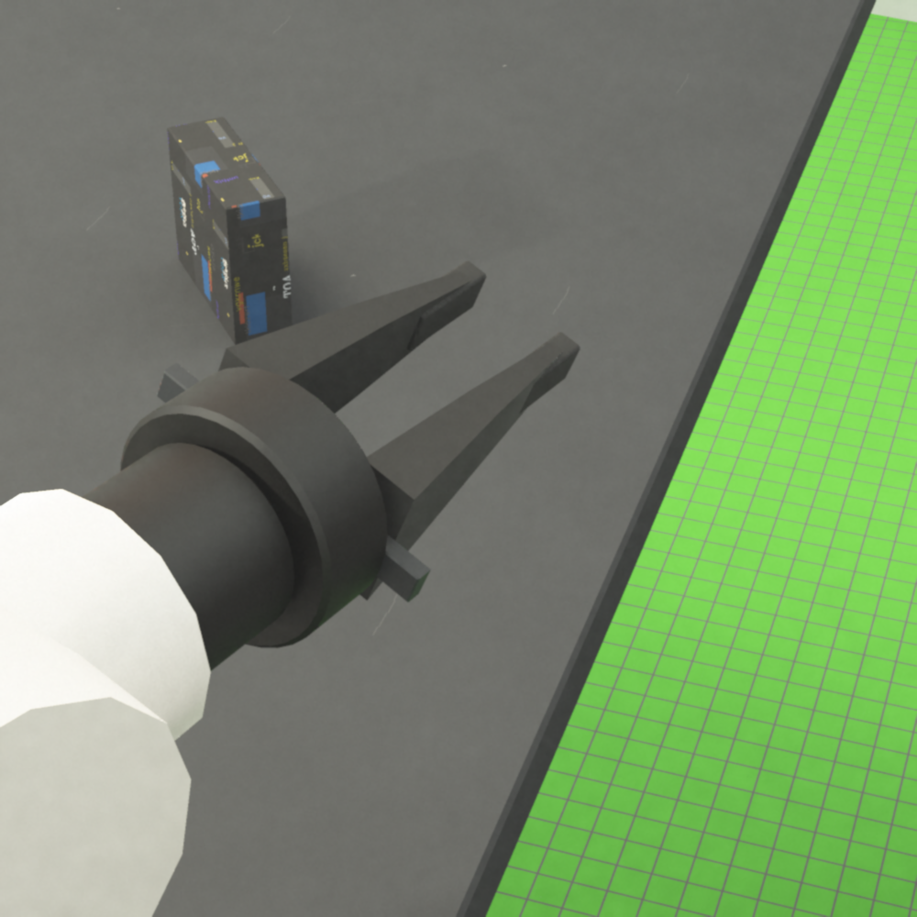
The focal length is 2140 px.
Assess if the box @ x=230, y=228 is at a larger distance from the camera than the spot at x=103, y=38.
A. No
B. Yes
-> A
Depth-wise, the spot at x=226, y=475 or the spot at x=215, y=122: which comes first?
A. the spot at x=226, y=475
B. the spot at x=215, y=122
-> A
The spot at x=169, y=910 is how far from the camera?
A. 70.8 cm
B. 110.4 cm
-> A
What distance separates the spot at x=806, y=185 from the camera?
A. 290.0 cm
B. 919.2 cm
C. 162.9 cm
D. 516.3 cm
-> A
